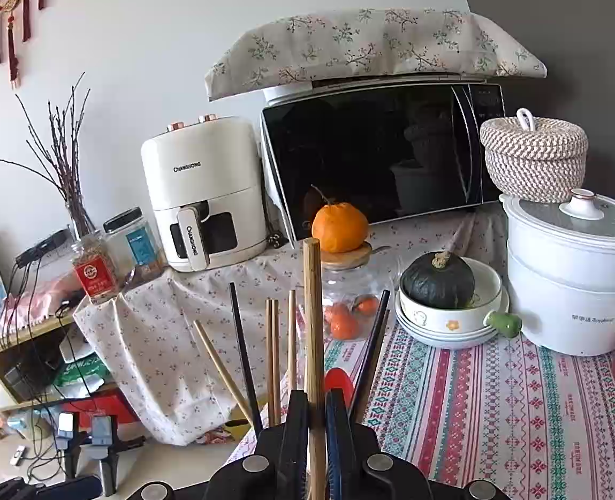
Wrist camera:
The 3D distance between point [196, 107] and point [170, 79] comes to 114 mm.
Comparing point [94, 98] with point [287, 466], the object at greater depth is point [94, 98].
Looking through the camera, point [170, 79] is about 729 mm away.
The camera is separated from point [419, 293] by 412 mm.
